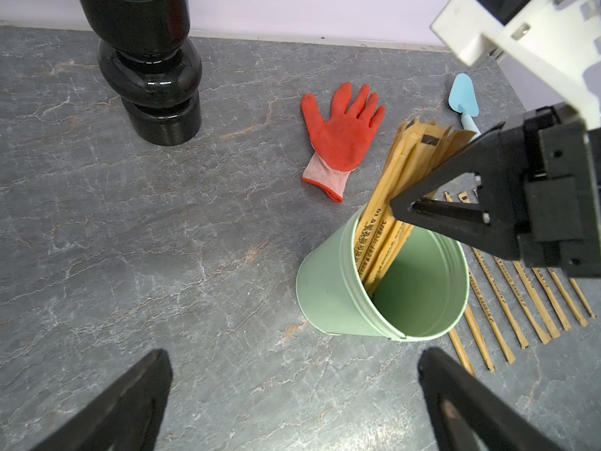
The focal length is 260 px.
Suppose a hand presses on the camera-view right side of the orange-red glove and shoves it sideways; will the orange-red glove go away from the gripper or toward the gripper?
toward the gripper
If a fog effect that thickens with distance were added to this image, which of the mint-green cup or the orange-red glove would stay more clearly visible?
the mint-green cup
Someone ordered these by distance from the lens, farthest first: the mint-green cup, then the orange-red glove. Is that wrong or correct?
wrong
